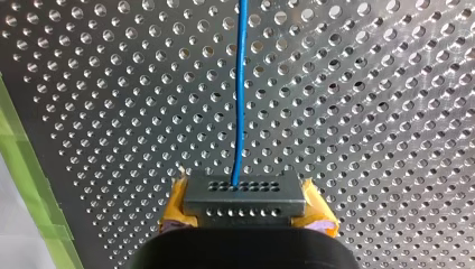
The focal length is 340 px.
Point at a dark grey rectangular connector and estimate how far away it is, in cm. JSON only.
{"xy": [259, 203], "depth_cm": 11.0}
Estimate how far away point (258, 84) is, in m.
0.29
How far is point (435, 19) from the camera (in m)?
0.24
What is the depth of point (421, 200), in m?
0.33
